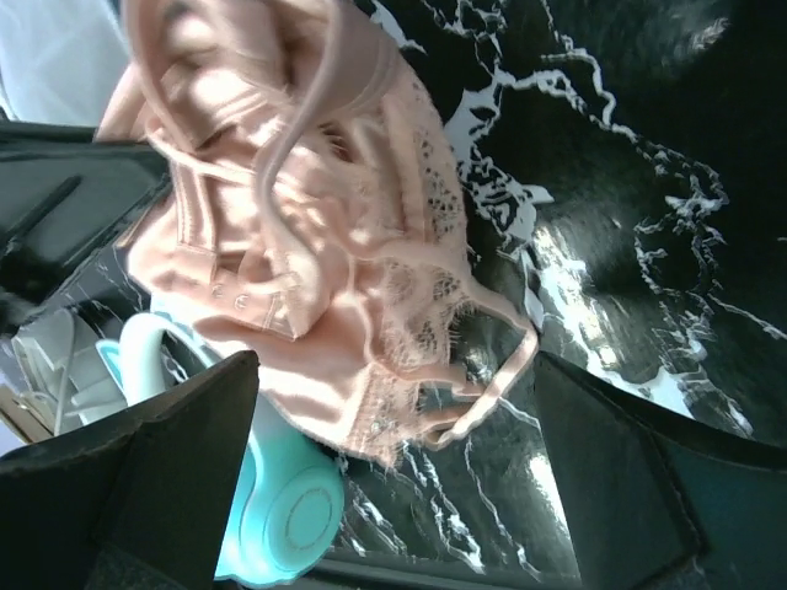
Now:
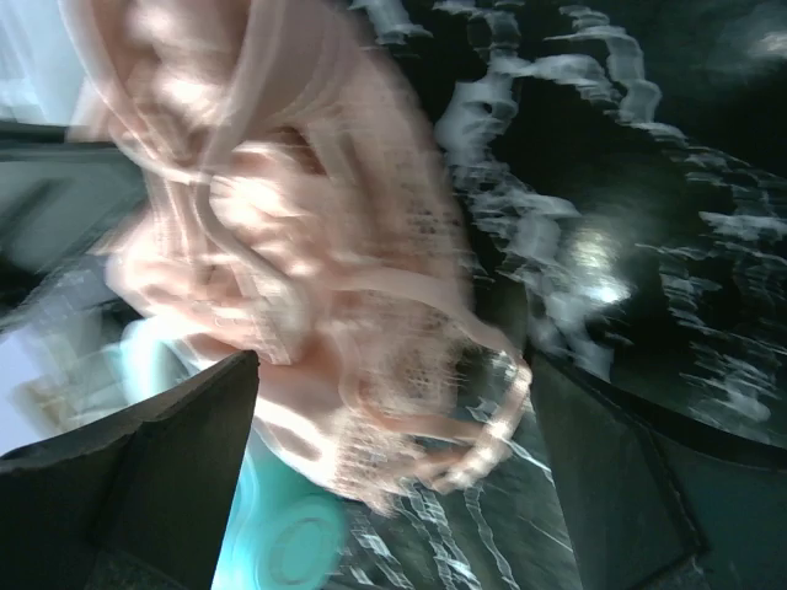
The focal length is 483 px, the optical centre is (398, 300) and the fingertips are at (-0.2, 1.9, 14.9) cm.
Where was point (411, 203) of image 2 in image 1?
[434, 185]
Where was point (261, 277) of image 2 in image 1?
[294, 254]
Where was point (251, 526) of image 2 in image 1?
[259, 500]
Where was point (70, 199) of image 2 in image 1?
[97, 195]
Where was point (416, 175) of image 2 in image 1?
[441, 161]
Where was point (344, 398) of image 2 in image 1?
[368, 358]
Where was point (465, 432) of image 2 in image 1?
[468, 390]
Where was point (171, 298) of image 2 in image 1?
[189, 284]
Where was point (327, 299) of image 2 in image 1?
[350, 272]
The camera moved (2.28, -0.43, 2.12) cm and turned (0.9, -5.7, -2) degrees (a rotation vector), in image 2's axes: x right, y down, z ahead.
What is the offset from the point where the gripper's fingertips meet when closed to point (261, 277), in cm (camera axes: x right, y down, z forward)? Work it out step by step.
Match in image 1: (294, 254)
Lens distortion: small
Without the rotation = (294, 254) rotated by (-0.9, 5.7, 2) degrees = (345, 260)
Parallax in x = 345 - 261 = 84 px
Pixels from centre = 345 - 398 = -53 px
Depth = (focal length × move right - pixels from centre × move ahead) / parallax = (483 × 2.28 - (-53) × 2.12) / 84 = (1101.24 - (-112.36)) / 84 = 1213.6 / 84 = 14.4 cm
Right of the camera = (x - centre x) × depth / focal length = (261 - 398) × 14.4 / 483 = -4.1 cm
Down from the camera = (y - centre y) × depth / focal length = (277 - 300) × 14.4 / 483 = -0.7 cm
From the fingertips = (right, down, depth) - fingertips = (-4.1, -0.7, 14.4) - (-0.2, 1.9, 14.9) = (-3.9, -2.6, -0.5) cm
Between the fingers? no
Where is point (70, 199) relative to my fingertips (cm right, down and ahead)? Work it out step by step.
Match in image 1: (97, 195)
Lens distortion: small
Without the rotation = (97, 195) rotated by (-0.9, 5.7, 2) degrees = (164, 199)
Parallax in x = 164 - 70 = 94 px
Pixels from centre = 164 - 398 = -234 px
Depth = (focal length × move right - pixels from centre × move ahead) / parallax = (483 × 2.28 - (-234) × 2.12) / 94 = (1101.24 - (-496.08)) / 94 = 1597.32 / 94 = 17.0 cm
Right of the camera ≈ -11.7 cm
Down from the camera ≈ -3.6 cm
From the fingertips = (right, down, depth) - fingertips = (-11.7, -3.6, 17.0) - (-0.2, 1.9, 14.9) = (-11.5, -5.5, 2.1) cm
Between the fingers? no
